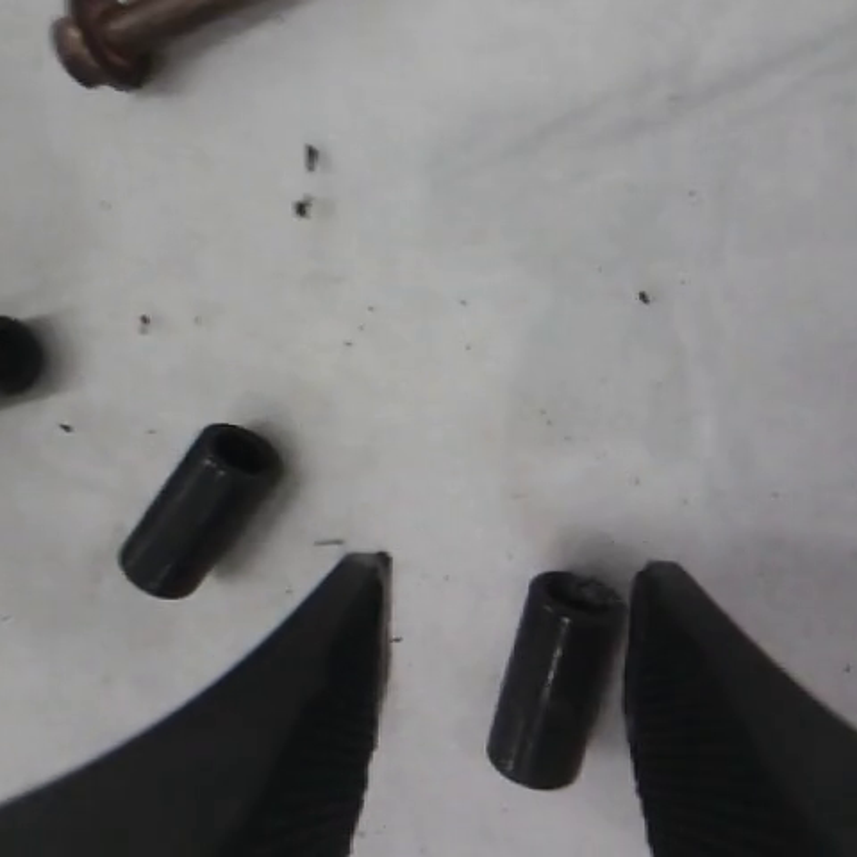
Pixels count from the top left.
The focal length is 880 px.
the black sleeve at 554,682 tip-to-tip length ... 1.5 inches
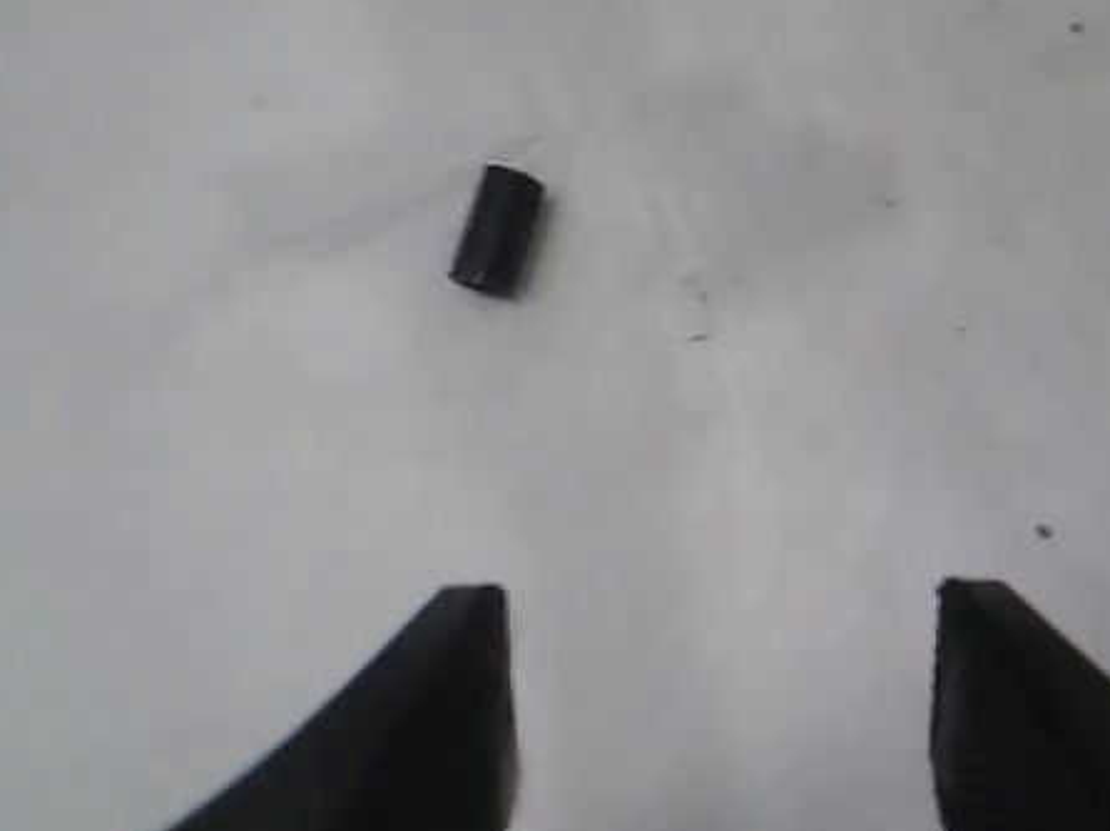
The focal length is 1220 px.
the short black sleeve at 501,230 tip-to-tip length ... 1.4 inches
